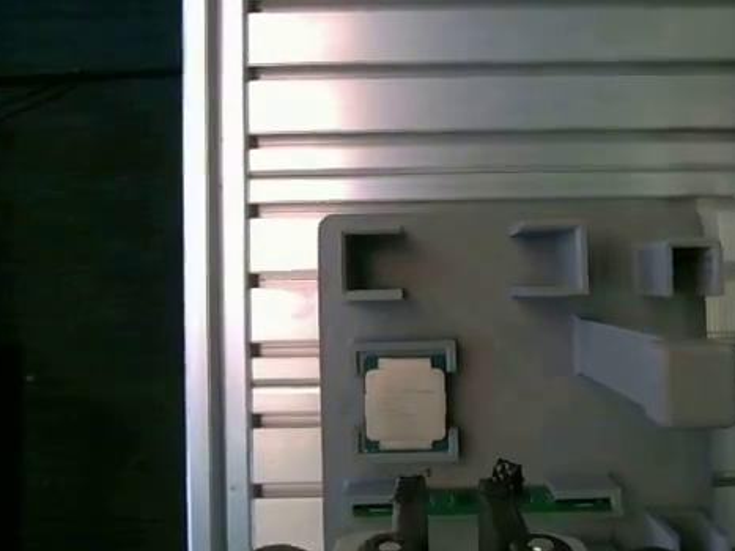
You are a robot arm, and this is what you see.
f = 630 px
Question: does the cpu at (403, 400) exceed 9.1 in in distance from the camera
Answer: yes

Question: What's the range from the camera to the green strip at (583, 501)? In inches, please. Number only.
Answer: 12.7

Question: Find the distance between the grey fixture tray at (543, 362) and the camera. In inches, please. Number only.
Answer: 13.6

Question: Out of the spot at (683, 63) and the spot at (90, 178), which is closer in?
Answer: spot at (683, 63)

